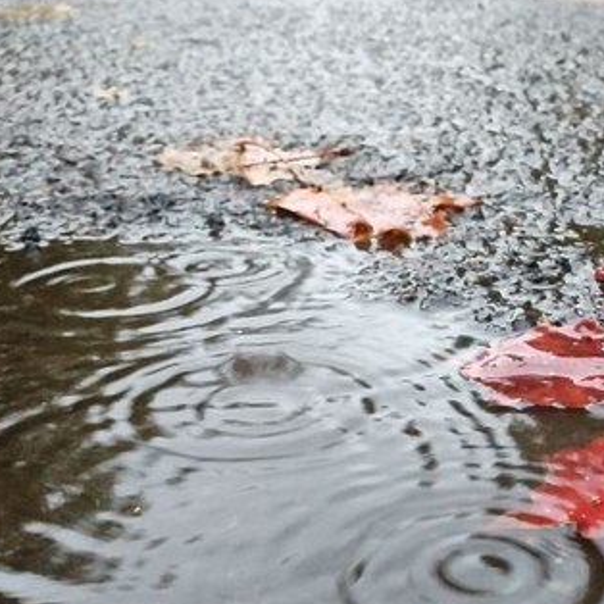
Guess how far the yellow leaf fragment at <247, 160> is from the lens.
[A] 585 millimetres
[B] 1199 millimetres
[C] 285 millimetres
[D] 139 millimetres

[A]

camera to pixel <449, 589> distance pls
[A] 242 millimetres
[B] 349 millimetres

[B]

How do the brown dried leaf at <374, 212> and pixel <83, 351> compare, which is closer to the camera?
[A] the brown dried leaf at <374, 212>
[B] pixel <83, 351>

[B]

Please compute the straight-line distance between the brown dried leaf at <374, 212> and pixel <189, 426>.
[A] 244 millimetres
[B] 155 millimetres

[B]

